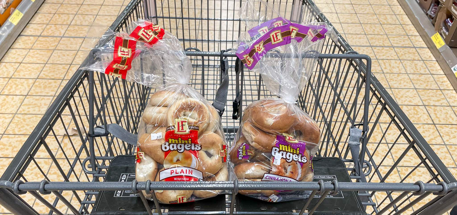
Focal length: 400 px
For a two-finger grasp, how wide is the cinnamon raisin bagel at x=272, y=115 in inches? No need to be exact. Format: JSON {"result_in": 3}
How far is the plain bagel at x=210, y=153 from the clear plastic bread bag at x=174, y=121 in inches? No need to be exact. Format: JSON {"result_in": 3}
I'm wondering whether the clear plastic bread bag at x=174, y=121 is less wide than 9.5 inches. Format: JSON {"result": true}
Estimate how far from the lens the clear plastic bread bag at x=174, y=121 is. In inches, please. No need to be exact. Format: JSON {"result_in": 23}
